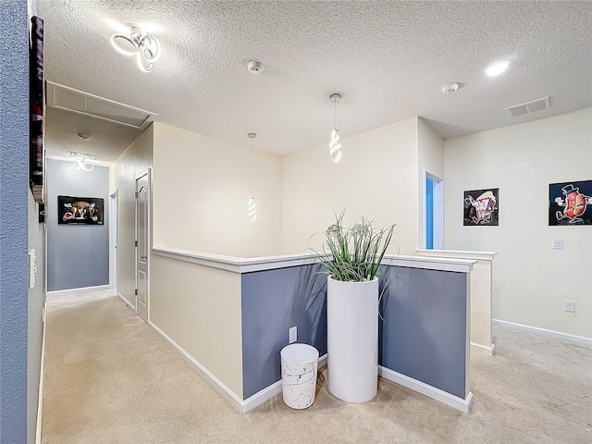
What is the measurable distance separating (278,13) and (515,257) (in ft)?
12.5

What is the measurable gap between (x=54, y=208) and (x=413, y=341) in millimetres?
6227

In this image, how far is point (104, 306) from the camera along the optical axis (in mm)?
4297

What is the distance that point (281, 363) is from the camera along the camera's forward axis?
77.8 inches

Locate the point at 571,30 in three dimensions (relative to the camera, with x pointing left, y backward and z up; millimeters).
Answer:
(-1780, -1749, 1242)

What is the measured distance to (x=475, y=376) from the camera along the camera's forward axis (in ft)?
7.60

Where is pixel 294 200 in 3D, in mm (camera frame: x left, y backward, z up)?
(24, -4625, 372)

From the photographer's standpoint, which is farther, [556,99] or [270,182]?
[270,182]

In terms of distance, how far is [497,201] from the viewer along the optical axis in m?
3.56

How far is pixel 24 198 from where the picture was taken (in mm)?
733

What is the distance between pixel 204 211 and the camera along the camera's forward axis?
3762 millimetres

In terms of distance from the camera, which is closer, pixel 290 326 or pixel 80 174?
pixel 290 326

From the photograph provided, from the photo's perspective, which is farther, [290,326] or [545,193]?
[545,193]

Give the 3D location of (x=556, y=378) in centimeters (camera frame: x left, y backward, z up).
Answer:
(-219, -228, -132)

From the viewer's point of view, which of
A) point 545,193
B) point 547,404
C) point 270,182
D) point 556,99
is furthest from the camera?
point 270,182

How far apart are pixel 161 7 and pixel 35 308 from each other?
1845mm

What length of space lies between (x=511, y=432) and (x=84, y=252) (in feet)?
21.8

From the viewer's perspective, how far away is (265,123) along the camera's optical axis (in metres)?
3.33

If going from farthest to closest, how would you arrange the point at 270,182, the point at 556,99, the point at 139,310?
the point at 270,182
the point at 139,310
the point at 556,99

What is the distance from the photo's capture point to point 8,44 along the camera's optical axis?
27.5 inches

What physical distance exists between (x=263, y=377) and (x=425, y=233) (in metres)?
2.38

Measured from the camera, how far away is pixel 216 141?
3.91 metres

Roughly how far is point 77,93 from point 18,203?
2517 mm
